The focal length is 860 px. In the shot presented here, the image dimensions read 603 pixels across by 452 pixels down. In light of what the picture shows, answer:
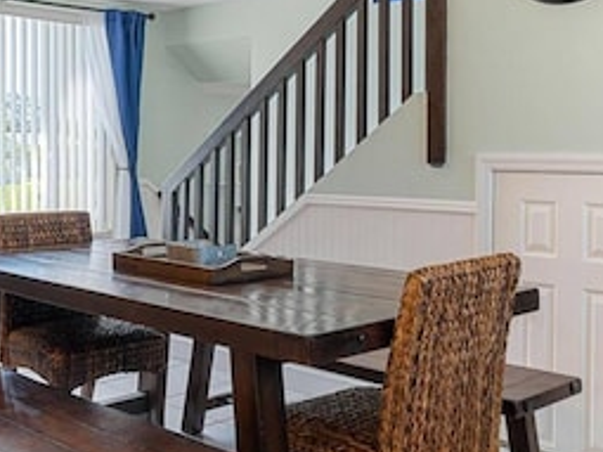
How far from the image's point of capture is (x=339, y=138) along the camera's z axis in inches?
160

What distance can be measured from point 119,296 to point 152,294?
0.30 ft

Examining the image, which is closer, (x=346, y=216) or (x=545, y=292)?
(x=545, y=292)

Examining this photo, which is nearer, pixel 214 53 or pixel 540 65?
pixel 540 65

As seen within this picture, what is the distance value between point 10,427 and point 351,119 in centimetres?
389

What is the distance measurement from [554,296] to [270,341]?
1822 millimetres

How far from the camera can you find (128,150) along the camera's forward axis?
621cm

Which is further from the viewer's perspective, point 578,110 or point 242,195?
point 242,195

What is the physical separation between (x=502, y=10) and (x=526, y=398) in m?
1.58

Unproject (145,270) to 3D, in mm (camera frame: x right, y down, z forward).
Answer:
(-483, 136, 2636)

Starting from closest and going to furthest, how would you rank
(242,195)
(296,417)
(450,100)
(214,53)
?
1. (296,417)
2. (450,100)
3. (242,195)
4. (214,53)

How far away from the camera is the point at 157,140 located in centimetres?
654

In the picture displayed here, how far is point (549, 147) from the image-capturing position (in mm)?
3383

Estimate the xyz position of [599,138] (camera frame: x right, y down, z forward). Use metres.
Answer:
(1.10, -0.33, 3.25)

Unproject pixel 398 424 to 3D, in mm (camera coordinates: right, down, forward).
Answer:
(213, 440, 1989)

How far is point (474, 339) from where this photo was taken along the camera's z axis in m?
2.14

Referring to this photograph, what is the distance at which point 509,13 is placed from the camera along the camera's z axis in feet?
11.3

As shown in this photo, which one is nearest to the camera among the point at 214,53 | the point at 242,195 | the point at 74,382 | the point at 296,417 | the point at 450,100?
the point at 296,417

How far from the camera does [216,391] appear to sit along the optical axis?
4.33 m

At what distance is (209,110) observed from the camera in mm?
6933

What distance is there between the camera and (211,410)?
3.96 m

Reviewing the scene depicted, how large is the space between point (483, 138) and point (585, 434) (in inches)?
47.0

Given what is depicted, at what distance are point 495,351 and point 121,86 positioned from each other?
4.47 m
